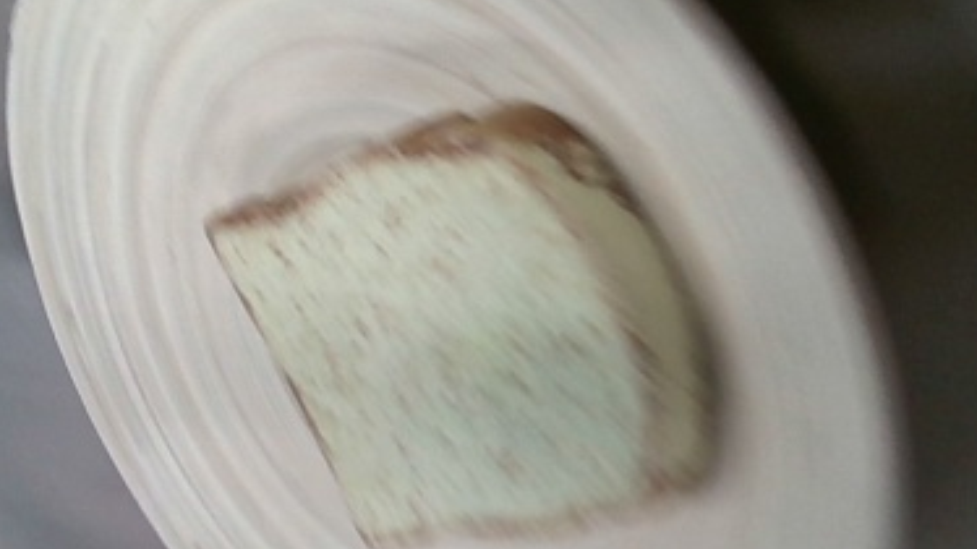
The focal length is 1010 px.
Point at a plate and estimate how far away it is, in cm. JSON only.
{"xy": [239, 14], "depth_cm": 26.5}
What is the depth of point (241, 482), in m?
0.367
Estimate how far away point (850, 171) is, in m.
0.212
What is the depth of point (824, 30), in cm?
20.1
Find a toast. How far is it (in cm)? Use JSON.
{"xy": [474, 328], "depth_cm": 26.2}
